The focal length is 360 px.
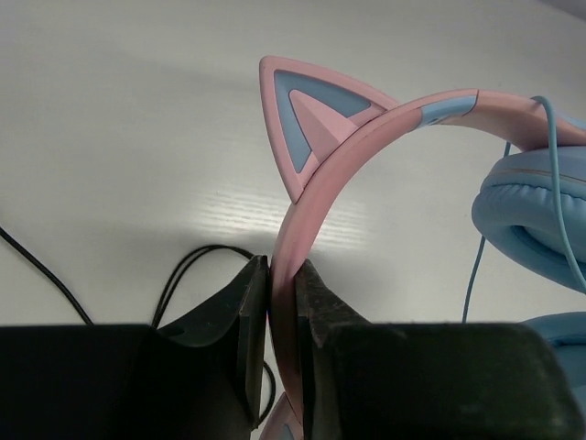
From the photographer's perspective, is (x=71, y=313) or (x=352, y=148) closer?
(x=352, y=148)

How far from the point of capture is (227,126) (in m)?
0.283

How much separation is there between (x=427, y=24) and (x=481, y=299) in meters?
0.294

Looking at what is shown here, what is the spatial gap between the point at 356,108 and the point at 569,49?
0.516 m

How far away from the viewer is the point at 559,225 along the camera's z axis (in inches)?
5.22

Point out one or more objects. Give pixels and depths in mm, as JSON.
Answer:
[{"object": "sharply focused headphones", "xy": [385, 128], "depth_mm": 130}]

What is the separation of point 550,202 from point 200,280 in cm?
21.0

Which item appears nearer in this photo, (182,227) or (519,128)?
(519,128)

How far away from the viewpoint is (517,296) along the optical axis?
357 millimetres

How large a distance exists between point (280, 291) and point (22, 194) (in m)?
0.201

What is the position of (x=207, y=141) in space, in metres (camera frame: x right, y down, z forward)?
(-0.068, -0.064, 0.275)

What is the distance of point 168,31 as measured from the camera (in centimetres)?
28.1

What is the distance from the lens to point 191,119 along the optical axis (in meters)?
0.274

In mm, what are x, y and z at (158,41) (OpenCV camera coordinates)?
(-107, -143, 276)

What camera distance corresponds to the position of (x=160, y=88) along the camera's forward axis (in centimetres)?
27.0

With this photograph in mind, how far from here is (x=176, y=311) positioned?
0.805 feet

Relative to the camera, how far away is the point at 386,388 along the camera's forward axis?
0.100 ft

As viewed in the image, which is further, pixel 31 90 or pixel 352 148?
pixel 31 90
